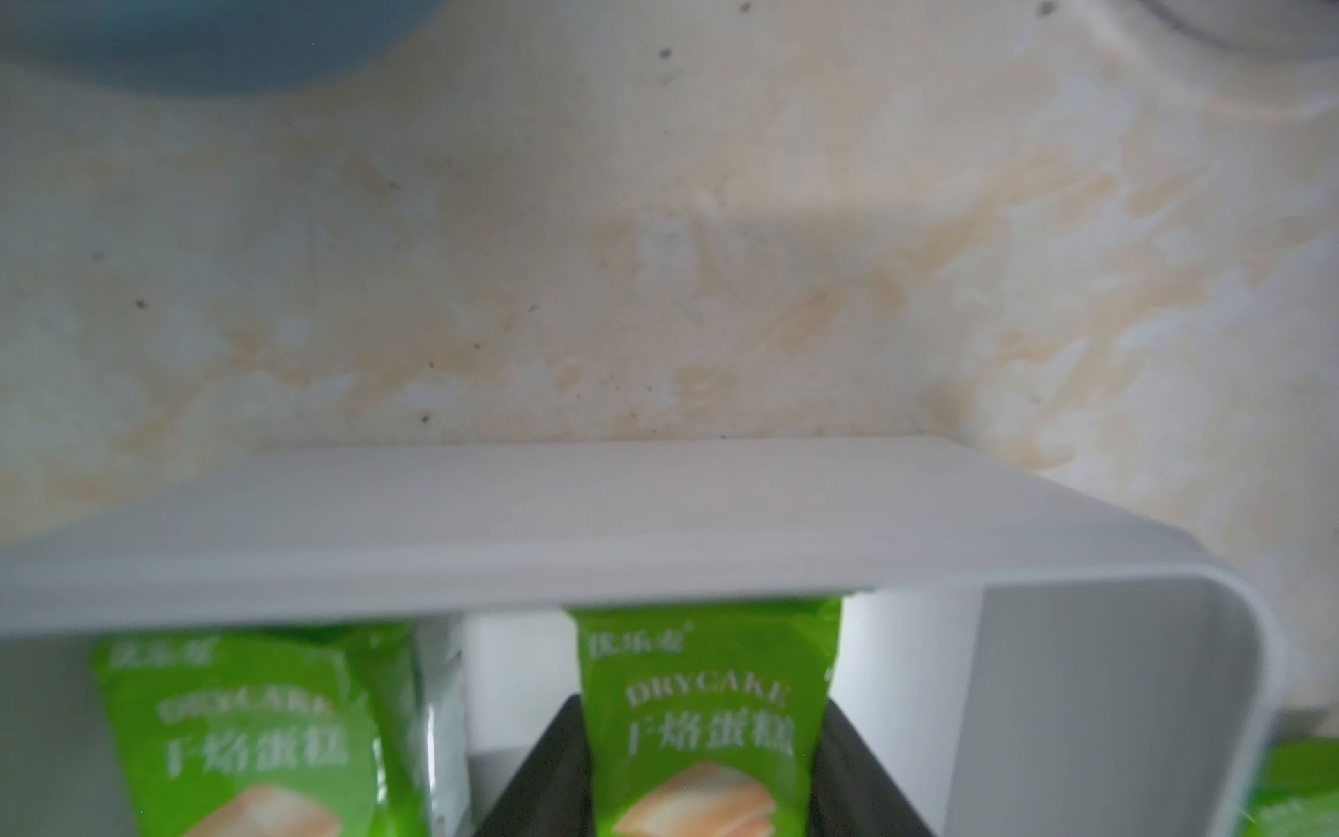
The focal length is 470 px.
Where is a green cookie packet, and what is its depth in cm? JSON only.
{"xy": [704, 681], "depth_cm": 7.2}
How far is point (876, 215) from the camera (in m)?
0.093
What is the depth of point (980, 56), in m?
0.088
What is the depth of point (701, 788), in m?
0.072
